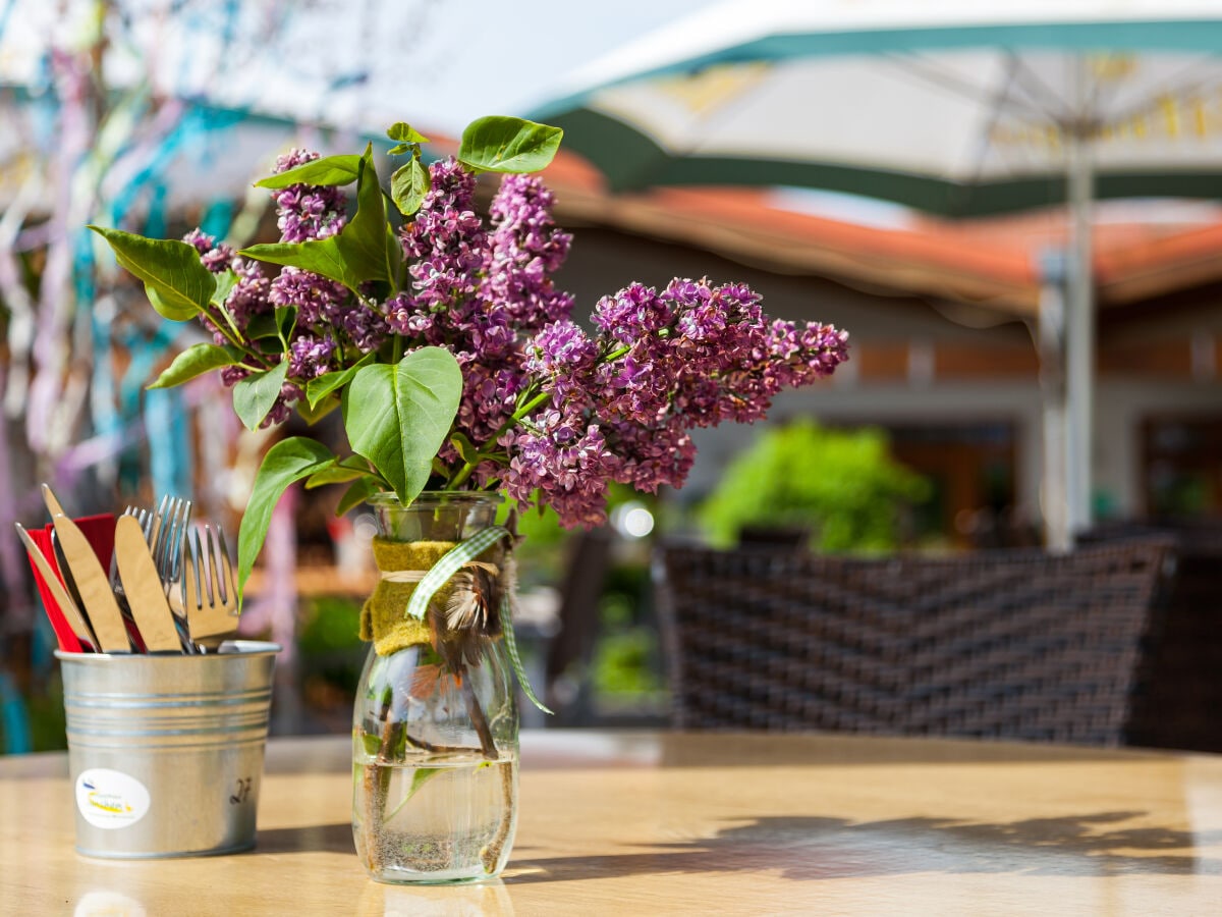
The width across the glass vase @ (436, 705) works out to 0.08 m.
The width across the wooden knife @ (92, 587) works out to 0.02 m.
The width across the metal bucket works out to 0.12 m.
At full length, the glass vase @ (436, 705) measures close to 0.20 m.
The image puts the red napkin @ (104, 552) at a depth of 1.31 m.
